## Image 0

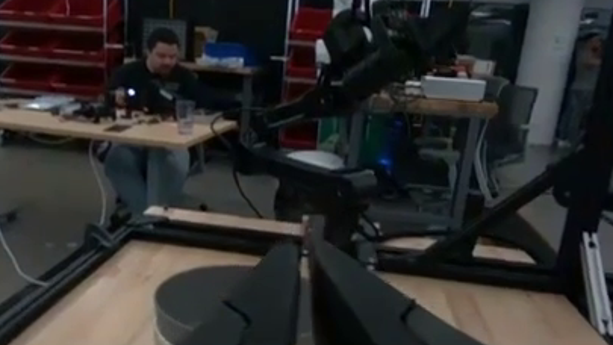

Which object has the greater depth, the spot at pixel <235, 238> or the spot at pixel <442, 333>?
The spot at pixel <235, 238> is more distant.
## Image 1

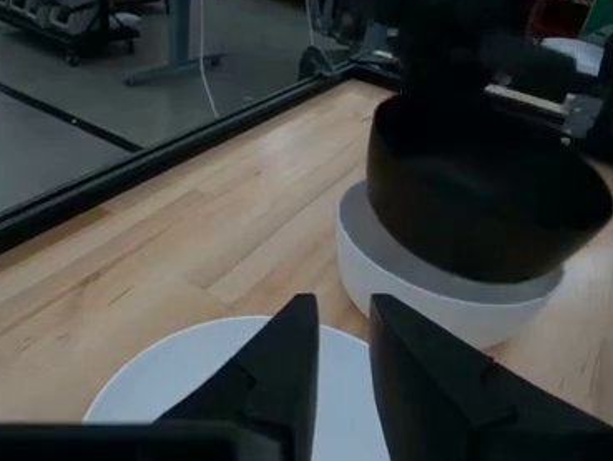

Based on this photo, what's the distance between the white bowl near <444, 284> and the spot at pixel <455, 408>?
That's roughly 28 cm.
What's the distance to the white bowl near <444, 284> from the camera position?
I'd estimate 33 cm.
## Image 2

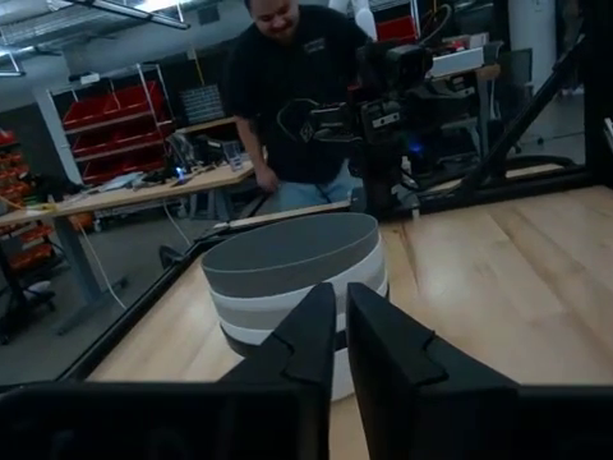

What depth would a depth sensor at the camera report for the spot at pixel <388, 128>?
56 cm from the camera.
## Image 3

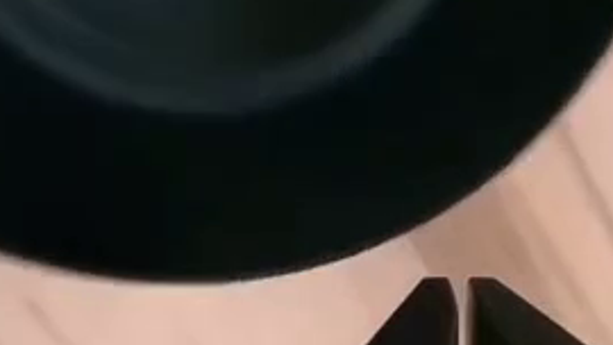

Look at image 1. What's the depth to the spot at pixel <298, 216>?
Somewhere near 46 cm.
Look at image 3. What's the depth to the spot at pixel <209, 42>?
Roughly 18 cm.
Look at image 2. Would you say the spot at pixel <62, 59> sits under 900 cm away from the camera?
Yep
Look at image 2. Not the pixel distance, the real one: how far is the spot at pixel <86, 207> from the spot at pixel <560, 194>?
I'd say 238 cm.
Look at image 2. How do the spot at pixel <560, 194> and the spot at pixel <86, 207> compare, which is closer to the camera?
The spot at pixel <560, 194> sits closer.
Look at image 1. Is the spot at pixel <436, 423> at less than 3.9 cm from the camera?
Nope
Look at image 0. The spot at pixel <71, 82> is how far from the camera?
It's roughly 454 cm from the lens.
